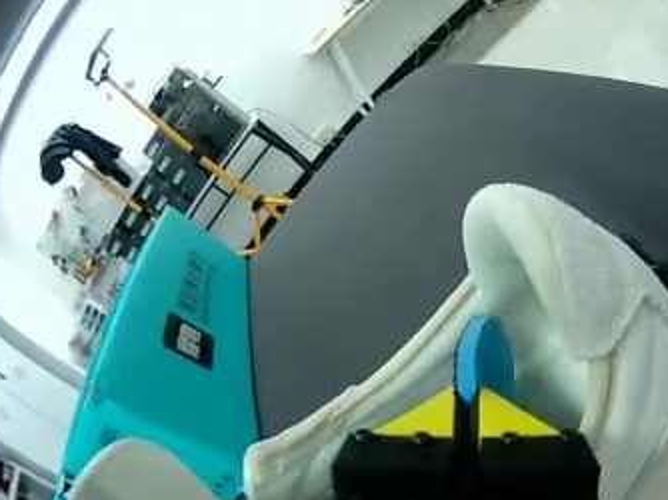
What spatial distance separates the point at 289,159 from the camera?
121.45 inches

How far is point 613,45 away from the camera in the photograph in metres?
1.376

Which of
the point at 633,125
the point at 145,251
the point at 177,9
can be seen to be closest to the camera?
the point at 633,125

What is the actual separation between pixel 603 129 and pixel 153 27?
3061 millimetres

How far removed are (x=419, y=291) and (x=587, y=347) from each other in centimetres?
20.4

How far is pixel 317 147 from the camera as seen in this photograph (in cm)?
307.3

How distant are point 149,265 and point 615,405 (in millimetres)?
471

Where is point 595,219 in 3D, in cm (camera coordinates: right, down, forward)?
(13.6, -1.7, 19.2)

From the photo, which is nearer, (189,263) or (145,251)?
(145,251)

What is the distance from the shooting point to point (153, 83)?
2631 millimetres

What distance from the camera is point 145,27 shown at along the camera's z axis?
2453mm

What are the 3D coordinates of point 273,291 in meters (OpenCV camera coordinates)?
(-0.075, 0.049, 0.508)

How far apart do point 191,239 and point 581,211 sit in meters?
0.513

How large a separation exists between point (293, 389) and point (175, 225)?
340mm

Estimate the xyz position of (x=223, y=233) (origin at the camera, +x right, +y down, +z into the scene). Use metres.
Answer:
(-0.867, -0.125, 3.187)

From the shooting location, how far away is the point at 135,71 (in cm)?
256.9

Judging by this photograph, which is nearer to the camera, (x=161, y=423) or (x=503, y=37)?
(x=161, y=423)

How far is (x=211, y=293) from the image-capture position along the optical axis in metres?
0.509

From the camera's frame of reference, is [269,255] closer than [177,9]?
Yes

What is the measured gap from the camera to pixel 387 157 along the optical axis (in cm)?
46.1

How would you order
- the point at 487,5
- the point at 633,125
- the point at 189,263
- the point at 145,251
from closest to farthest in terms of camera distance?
the point at 633,125 < the point at 145,251 < the point at 189,263 < the point at 487,5

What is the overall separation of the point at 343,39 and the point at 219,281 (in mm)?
2648

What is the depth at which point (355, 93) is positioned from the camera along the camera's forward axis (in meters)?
2.843
